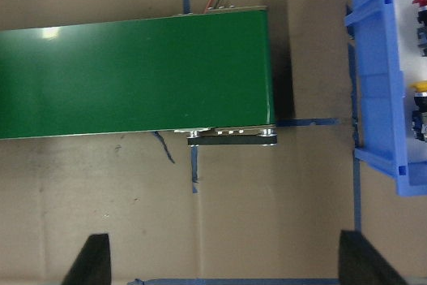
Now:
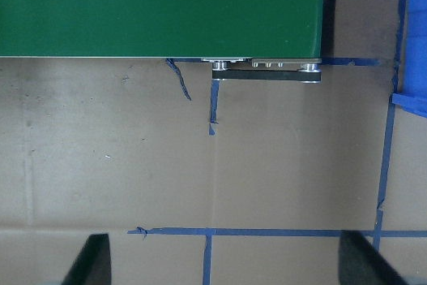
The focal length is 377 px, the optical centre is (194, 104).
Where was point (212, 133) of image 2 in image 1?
[195, 191]
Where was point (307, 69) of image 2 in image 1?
[264, 134]
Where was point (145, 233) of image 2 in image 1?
[142, 284]
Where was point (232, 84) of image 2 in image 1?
[209, 148]
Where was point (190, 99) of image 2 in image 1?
[174, 162]
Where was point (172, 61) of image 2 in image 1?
[157, 131]
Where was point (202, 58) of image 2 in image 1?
[174, 130]
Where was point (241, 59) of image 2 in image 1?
[206, 129]
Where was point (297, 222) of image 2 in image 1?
[279, 271]
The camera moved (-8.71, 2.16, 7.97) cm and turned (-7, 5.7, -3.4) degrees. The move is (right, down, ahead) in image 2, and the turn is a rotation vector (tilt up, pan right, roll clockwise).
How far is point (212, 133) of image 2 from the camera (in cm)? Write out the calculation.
Same point in image 1: (195, 191)
Lens distortion: small
Without the rotation = (195, 191) rotated by (7, -5.7, 3.4) degrees = (154, 143)
Disparity in x = 154 − 212 = -58 px
Pixels from centre = 154 − 194 = -40 px
Depth = (focal length × move right − pixels from centre × move ahead) ÷ disparity = (377 × (-8.71) − (-40) × 7.97) ÷ (-58) = (-3283.67 − (-318.8)) ÷ (-58) = -2964.87 ÷ (-58) = 51.1 cm
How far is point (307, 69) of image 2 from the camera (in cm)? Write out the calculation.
Same point in image 1: (264, 134)
Lens distortion: small
Without the rotation = (264, 134) rotated by (7, -5.7, 3.4) degrees = (225, 91)
Disparity in x = 225 − 307 = -82 px
Pixels from centre = 225 − 194 = 31 px
Depth = (focal length × move right − pixels from centre × move ahead) ÷ disparity = (377 × (-8.71) − 31 × 7.97) ÷ (-82) = (-3283.67 − 247.07) ÷ (-82) = -3530.74 ÷ (-82) = 43.1 cm
